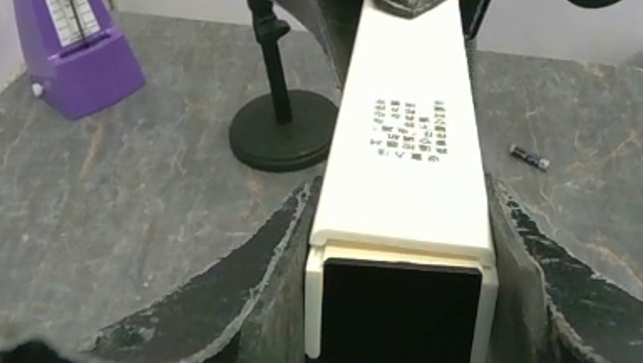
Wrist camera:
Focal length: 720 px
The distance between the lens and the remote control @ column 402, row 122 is 142 mm.
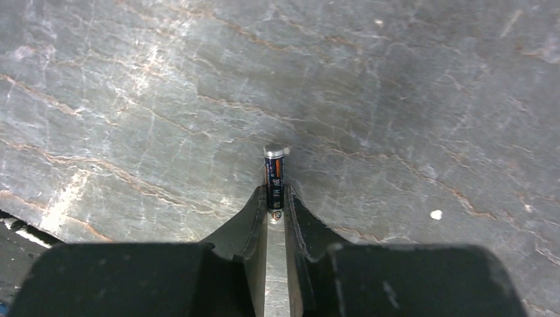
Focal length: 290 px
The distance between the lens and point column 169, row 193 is 155 mm.
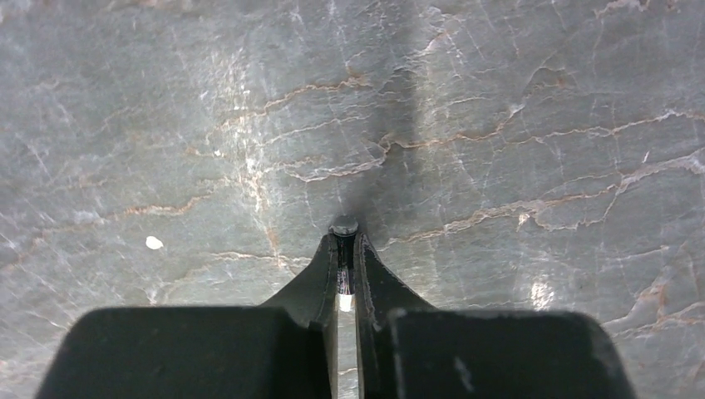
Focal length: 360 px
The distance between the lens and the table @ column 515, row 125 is 130 mm.
